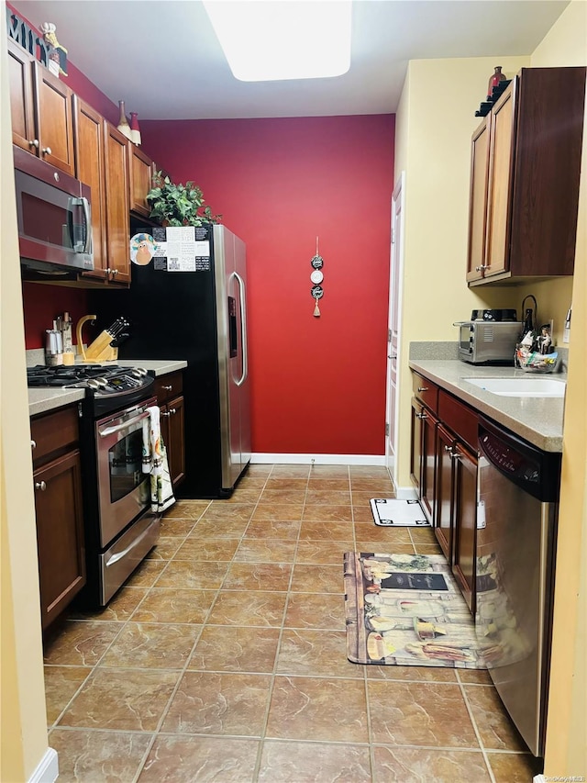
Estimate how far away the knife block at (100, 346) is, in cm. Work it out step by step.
Edges: (84, 351), (118, 351)
True span ≈ 21.6 cm
Span in the image = 118 − 84 = 34 px
Focal length ≈ 520 px
Distance = focal length × true span / span in the image = 520 × 21.6 / 34 = 330.4 cm
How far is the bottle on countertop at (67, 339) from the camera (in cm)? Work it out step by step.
Edges: (65, 312), (69, 365)
True span ≈ 30.9 cm
Span in the image = √((69 − 65)² + (365 − 312)²) = 53 px
Distance = focal length × true span / span in the image = 520 × 30.9 / 53 = 303.2 cm
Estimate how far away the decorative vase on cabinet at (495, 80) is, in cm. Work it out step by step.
Edges: (501, 67), (487, 98)
True span ≈ 17.8 cm
Span in the image = √((501 − 487)² + (98 − 67)²) = 34 px
Distance = focal length × true span / span in the image = 520 × 17.8 / 34 = 272.2 cm
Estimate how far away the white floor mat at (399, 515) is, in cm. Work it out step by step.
Edges: (371, 513), (424, 513)
True span ≈ 32.8 cm
Span in the image = 424 − 371 = 53 px
Distance = focal length × true span / span in the image = 520 × 32.8 / 53 = 321.8 cm
